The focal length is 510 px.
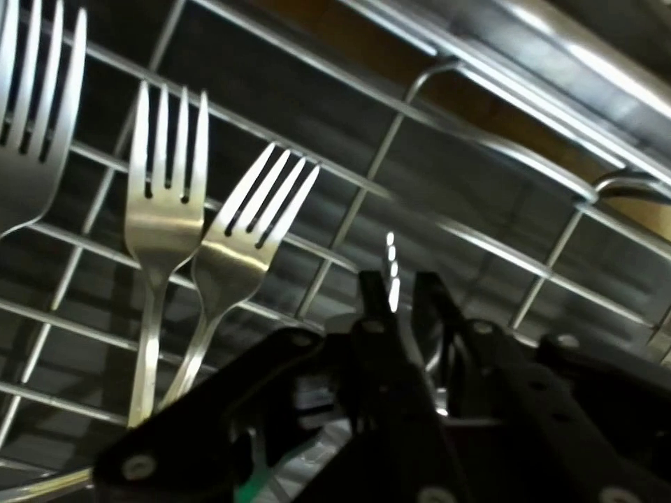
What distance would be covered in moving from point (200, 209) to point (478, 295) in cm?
12.9

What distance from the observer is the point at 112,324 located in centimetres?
19.6

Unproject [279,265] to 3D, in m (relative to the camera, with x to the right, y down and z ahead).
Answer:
(-0.023, 0.006, 0.209)

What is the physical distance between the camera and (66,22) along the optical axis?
162 mm

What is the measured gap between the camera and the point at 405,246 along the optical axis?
22.2 centimetres

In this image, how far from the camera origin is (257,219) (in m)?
0.195

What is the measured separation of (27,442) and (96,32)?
0.160m

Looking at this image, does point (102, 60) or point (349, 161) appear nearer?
point (102, 60)

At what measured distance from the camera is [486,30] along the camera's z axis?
143mm

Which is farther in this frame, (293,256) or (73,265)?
(293,256)

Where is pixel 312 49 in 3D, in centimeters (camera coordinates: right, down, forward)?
(-0.9, -7.2, 18.3)

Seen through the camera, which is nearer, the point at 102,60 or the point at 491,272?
the point at 102,60

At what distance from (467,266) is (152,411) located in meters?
0.146

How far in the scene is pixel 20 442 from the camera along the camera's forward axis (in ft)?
0.654

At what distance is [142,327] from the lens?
18.7cm

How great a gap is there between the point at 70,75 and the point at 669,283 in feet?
0.902

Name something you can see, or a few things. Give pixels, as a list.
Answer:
- wires (485, 240)

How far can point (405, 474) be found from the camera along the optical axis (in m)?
0.073
